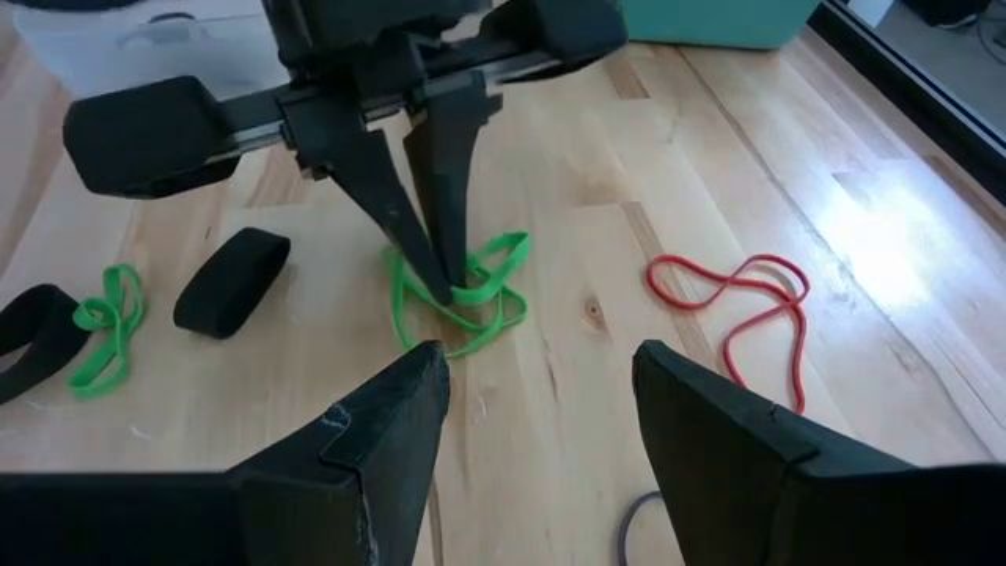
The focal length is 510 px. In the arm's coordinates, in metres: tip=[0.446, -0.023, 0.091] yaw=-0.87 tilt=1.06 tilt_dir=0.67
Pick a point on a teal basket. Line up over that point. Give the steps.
Teal basket: at (756, 24)
Spot straight below the gripper: (513, 503)
Offset right in the image ~ 0.181 m
Offset up in the image ~ 0.329 m
Image right, in the arm's axes = (cos(yaw), sin(yaw)) = (cos(-0.87), sin(-0.87)) = (0.645, -0.764)
Image up, in the arm's axes = (-sin(yaw), cos(yaw)) = (0.764, 0.645)
Move = offset right * image right + offset up * image up = 0.181 * (0.645, -0.764) + 0.329 * (0.764, 0.645) = (0.368, 0.074) m
Goal = tip + move = (0.446, -0.023) + (0.368, 0.074) = (0.814, 0.051) m
Length of the move = sqrt(0.368**2 + 0.074**2) = 0.375 m
Already lined up (within 0.02 m)? 0.375 >= 0.02, so no
